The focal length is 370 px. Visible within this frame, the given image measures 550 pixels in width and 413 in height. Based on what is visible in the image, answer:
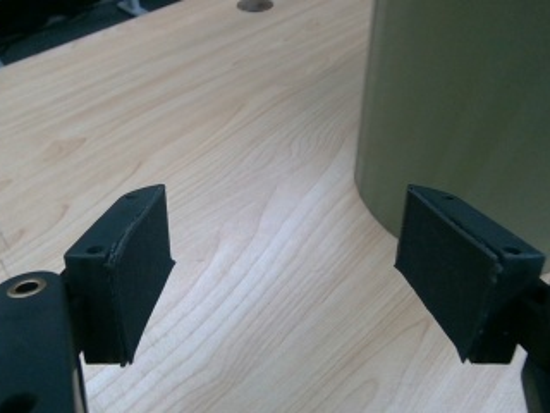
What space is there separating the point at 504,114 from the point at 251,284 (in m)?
0.155

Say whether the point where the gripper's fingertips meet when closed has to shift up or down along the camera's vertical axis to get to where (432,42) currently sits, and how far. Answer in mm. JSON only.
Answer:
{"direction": "up", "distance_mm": 78}

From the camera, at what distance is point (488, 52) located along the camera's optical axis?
0.149 meters

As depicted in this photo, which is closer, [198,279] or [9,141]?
[198,279]

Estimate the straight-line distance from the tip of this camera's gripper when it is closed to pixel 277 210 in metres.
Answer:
0.153

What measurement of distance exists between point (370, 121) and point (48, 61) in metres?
0.367

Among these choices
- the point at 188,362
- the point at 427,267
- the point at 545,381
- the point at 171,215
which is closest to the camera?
the point at 545,381

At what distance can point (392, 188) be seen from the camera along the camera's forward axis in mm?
233

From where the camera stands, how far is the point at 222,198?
0.891 ft

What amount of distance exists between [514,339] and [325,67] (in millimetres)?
358

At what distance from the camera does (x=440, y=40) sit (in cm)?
16.0

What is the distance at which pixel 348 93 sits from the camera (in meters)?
0.360

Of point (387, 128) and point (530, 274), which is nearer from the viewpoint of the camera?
point (530, 274)

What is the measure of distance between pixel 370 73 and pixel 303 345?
6.31 inches

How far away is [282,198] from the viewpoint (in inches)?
10.73

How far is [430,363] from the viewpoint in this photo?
0.201 metres

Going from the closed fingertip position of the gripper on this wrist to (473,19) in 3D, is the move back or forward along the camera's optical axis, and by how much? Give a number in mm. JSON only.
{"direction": "forward", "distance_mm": 33}

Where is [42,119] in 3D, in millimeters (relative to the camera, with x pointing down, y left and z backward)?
(-80, 214, -328)

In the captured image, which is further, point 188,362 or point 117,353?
point 188,362

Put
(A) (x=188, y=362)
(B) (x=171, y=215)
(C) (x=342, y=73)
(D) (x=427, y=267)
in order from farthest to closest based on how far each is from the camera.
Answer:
1. (C) (x=342, y=73)
2. (B) (x=171, y=215)
3. (A) (x=188, y=362)
4. (D) (x=427, y=267)

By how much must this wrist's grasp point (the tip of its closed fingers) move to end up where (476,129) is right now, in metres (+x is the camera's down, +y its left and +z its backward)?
(-0.041, -0.087, -0.059)

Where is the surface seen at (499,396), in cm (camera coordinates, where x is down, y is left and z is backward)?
(9.5, -11.2, -19.2)

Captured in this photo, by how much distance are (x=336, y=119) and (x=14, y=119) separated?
0.295m

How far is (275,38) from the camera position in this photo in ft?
1.417

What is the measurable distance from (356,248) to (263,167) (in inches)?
3.80

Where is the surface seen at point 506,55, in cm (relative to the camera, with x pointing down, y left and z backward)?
(-5.7, -8.8, -14.6)

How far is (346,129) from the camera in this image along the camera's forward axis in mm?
324
